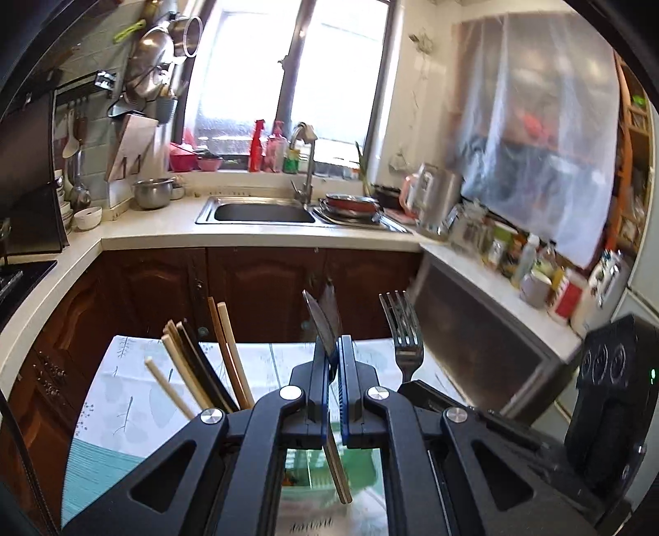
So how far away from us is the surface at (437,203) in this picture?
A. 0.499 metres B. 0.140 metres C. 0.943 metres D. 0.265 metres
C
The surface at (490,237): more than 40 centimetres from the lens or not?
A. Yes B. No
A
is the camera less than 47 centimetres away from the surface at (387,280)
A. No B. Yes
A
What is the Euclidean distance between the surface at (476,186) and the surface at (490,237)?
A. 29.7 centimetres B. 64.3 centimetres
A
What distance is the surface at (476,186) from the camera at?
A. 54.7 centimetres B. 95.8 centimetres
B
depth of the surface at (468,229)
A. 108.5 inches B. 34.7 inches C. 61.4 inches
B
